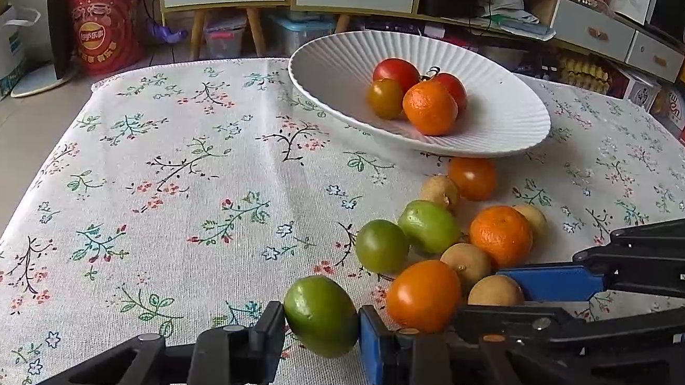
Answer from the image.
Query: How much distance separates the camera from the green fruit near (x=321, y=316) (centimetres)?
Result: about 14.1 cm
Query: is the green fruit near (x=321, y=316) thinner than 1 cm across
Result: no
